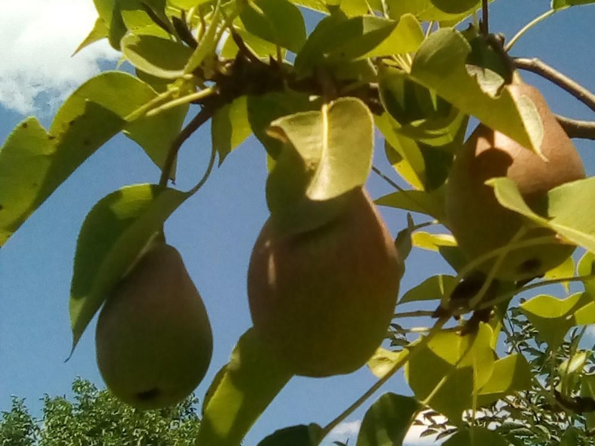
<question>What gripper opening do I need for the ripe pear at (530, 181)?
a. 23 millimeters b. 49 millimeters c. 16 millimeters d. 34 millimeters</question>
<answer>b</answer>
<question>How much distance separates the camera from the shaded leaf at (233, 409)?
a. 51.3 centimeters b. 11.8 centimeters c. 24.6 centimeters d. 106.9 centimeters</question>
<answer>a</answer>
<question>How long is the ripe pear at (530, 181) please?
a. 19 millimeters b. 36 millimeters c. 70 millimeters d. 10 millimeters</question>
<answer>c</answer>
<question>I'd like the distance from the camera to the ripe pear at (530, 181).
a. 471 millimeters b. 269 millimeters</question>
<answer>a</answer>
